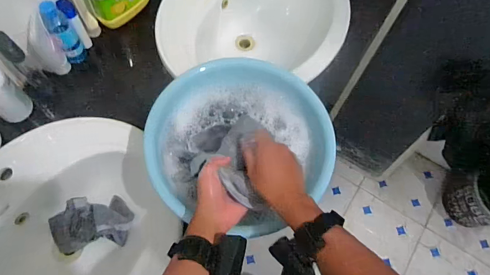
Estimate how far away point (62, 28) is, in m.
0.744
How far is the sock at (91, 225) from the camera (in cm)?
75.7
